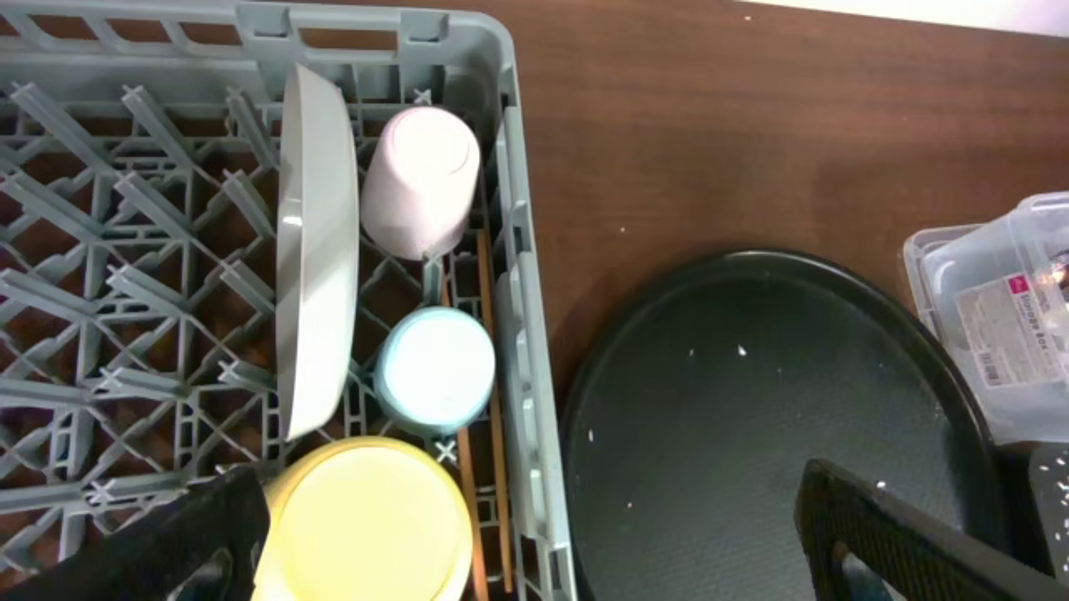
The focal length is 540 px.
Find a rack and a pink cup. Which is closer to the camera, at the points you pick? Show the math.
Rack: pixel (151, 251), depth: about 35.7 cm
Pink cup: pixel (423, 176), depth: about 30.4 cm
Compare the depths: 30.4 < 35.7
Closer to the camera: pink cup
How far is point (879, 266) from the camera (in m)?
0.481
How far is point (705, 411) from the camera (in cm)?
41.1
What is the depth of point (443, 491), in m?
0.270
